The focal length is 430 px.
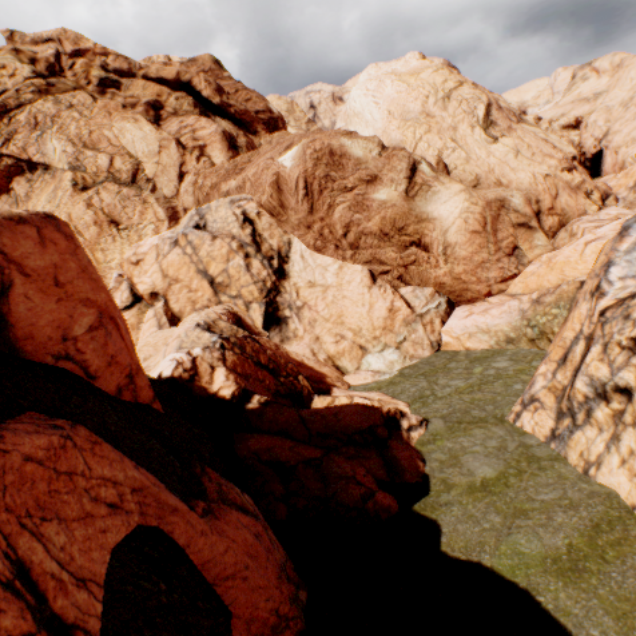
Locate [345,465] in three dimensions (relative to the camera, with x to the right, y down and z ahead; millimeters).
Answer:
(839, 4289, 12657)

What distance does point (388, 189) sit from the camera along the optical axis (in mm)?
26093

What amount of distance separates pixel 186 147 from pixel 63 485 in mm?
36653

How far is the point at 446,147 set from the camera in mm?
30940

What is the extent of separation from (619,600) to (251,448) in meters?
9.41

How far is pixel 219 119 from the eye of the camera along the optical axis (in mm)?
42748

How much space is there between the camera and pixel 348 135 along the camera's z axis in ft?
93.9

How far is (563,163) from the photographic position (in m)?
30.9

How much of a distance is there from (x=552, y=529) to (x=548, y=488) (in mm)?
1583

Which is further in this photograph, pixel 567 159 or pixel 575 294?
pixel 567 159

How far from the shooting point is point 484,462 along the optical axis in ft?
41.9

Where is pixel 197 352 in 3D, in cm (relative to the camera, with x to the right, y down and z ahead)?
(-438, 122, 1604)

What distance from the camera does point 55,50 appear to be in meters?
37.2

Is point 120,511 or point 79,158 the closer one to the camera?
point 120,511

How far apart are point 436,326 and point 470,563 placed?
16597 mm

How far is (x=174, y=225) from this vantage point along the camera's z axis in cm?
3371

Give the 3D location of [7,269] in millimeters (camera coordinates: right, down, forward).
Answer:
(-5056, -816, 7278)

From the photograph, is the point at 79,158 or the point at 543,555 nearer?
the point at 543,555

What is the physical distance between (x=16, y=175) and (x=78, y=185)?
5.47 meters

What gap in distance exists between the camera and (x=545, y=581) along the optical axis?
27.8 feet

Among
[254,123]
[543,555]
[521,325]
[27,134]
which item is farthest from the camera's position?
[254,123]

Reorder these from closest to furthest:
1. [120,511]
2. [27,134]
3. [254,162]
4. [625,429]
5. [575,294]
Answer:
[120,511] → [625,429] → [575,294] → [254,162] → [27,134]

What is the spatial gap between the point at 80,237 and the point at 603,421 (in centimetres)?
3258
